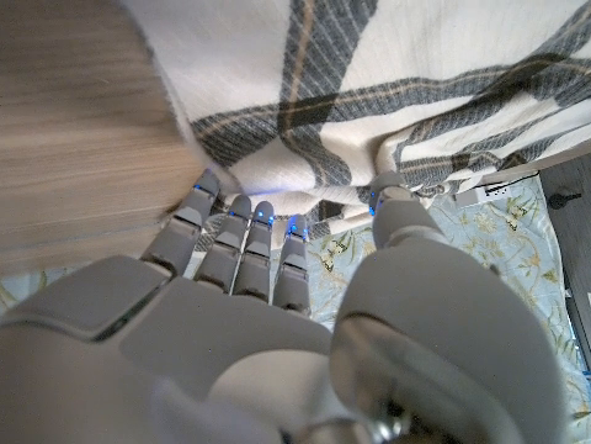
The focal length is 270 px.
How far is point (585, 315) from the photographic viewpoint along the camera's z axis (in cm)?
167.7

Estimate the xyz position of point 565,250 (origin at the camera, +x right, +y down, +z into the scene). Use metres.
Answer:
(1.621, 0.165, 1.770)

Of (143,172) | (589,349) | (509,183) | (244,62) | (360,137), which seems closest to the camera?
(244,62)

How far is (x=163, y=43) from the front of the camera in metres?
0.12

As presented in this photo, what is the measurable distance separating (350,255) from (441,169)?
41.9 cm

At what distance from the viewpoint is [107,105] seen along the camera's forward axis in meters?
0.15

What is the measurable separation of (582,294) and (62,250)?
2430 mm

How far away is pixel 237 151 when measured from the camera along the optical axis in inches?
7.71

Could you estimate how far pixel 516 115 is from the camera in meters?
0.30

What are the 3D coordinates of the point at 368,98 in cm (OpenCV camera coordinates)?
(5.1, -8.1, 20.2)

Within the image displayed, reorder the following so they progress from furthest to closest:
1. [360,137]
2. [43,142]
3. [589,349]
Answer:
[589,349], [360,137], [43,142]

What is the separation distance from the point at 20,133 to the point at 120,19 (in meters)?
0.10

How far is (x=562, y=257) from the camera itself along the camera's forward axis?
1780mm

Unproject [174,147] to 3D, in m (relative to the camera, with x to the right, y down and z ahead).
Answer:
(-0.094, -0.053, 0.207)

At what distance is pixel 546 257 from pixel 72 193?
1281 millimetres

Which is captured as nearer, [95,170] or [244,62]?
[244,62]

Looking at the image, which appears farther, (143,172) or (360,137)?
(360,137)

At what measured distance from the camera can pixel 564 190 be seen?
5.897ft

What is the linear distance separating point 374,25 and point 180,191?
0.783ft

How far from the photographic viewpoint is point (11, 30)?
9.7 centimetres

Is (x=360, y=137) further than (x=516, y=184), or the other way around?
(x=516, y=184)

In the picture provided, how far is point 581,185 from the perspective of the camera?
1.75 metres

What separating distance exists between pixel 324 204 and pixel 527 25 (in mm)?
219
